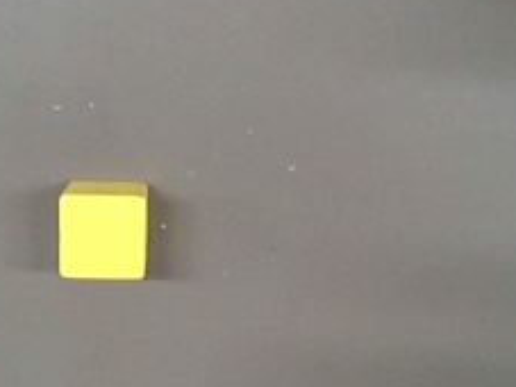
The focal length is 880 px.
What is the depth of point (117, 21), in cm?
54.1
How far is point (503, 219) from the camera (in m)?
0.557
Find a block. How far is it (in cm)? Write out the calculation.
Location: (103, 231)
Endpoints: (57, 231), (148, 231)
Size in pixels = 148 - 57 = 91 px
Real size ~ 5.2 cm
Depth = focal length * real size / size in pixels = 880 * 5.2 / 91 = 50.3 cm
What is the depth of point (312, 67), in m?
0.544
